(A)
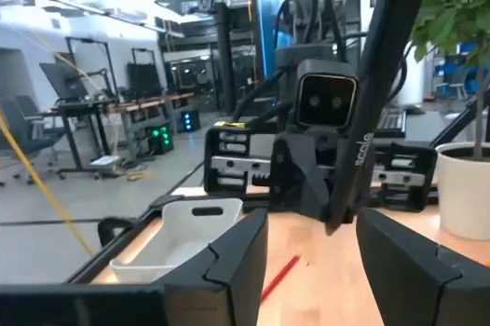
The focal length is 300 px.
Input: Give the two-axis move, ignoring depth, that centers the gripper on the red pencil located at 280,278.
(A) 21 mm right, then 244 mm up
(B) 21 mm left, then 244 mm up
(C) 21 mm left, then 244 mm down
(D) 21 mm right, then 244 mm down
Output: C
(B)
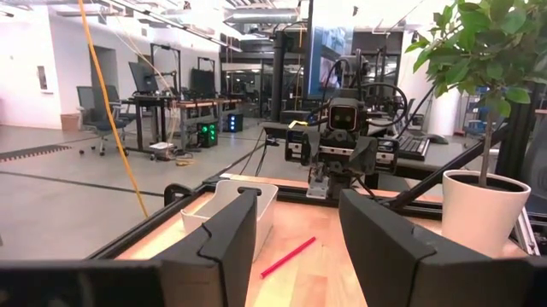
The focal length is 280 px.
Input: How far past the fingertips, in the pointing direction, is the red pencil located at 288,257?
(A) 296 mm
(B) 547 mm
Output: A
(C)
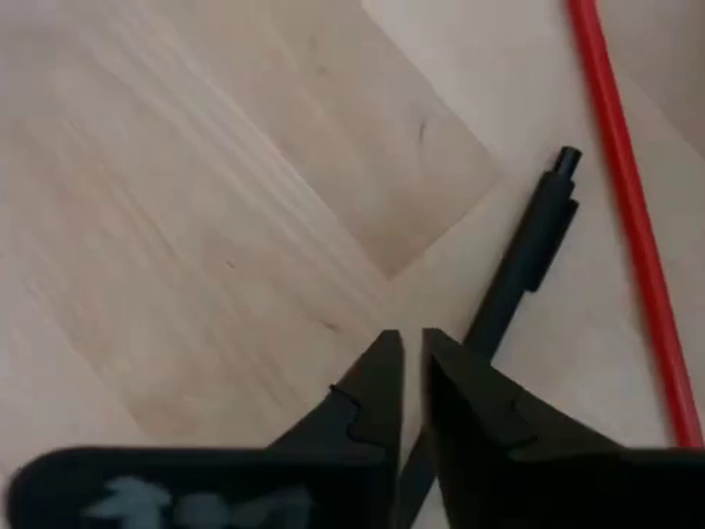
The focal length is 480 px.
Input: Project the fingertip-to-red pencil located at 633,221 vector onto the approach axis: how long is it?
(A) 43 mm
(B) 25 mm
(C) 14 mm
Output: A
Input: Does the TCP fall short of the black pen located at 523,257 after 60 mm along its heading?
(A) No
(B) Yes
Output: A
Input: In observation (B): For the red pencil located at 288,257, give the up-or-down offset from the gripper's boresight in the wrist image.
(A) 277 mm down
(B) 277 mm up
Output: A
